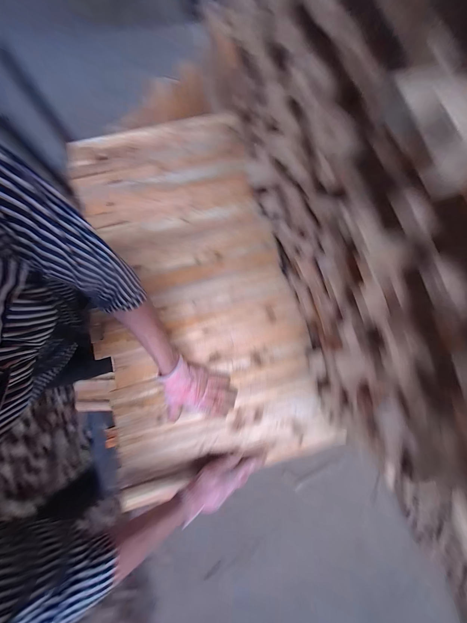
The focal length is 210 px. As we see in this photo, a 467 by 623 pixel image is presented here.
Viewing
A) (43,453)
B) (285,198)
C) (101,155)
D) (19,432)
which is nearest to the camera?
(285,198)

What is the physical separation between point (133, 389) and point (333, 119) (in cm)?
62.8

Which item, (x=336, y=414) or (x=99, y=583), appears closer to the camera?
(x=99, y=583)

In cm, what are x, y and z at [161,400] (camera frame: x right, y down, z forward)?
(-17.2, 21.1, 49.8)

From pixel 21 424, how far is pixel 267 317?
142.1 centimetres

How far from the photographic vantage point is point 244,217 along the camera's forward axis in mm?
584

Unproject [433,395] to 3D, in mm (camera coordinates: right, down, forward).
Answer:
(226, 95, 236)

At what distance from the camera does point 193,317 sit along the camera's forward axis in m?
0.53

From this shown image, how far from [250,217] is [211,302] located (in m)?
0.27

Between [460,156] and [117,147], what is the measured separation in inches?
30.85

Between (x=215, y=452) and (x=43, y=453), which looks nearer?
(x=215, y=452)

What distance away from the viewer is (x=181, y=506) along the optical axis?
0.38 meters

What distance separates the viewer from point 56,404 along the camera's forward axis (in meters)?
1.35

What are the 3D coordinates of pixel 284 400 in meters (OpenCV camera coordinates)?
(0.124, 0.214, 0.505)

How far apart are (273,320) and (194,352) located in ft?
0.69

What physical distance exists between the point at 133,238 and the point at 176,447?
53.0 cm

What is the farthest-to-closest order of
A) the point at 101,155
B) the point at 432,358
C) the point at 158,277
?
1. the point at 101,155
2. the point at 158,277
3. the point at 432,358

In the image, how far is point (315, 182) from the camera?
1.237ft

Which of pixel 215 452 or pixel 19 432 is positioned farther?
pixel 19 432

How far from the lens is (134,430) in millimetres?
486

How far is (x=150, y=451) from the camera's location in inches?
18.78

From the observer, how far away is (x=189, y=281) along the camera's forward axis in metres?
0.54

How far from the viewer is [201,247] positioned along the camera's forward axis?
561mm
